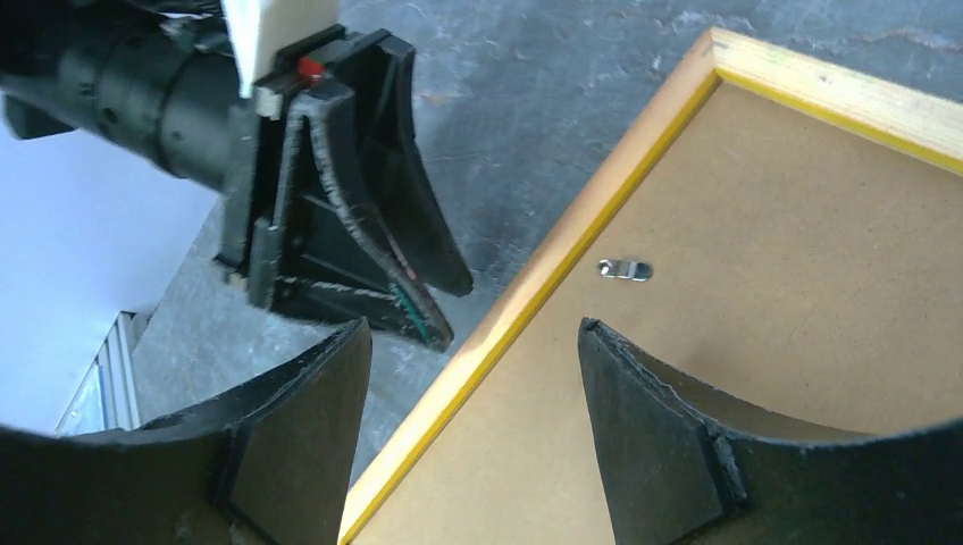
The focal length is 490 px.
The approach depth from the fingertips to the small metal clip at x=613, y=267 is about 5.3 cm.
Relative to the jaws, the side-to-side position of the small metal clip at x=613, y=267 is 5.9 cm to the right.
